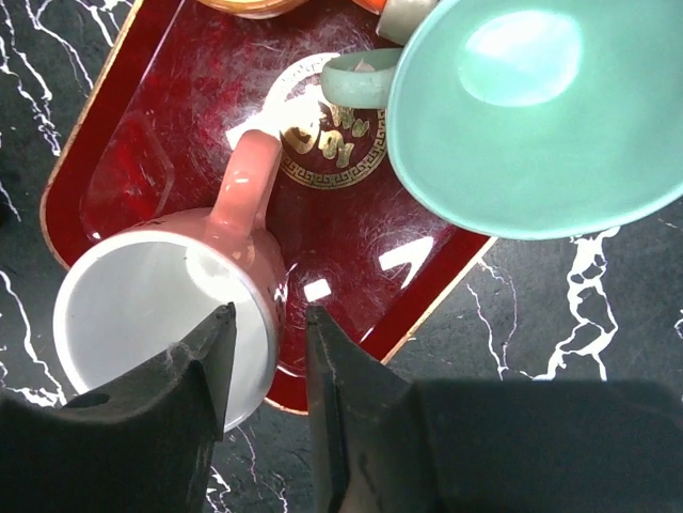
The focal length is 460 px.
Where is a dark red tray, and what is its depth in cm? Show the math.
Location: (204, 66)
Endpoints: (105, 65), (446, 290)
Apparent span = √((446 − 105)² + (290 − 65)²) = 409 px
True span ≈ 16.6 cm
Depth = focal length × true span ÷ apparent span = 460 × 16.6 ÷ 409 = 18.7 cm
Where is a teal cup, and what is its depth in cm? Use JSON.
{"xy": [561, 102], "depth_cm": 17.2}
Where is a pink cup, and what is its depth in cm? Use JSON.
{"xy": [118, 336], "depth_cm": 15.6}
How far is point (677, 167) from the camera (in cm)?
13.5
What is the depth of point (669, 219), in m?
0.195
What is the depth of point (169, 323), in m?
0.176
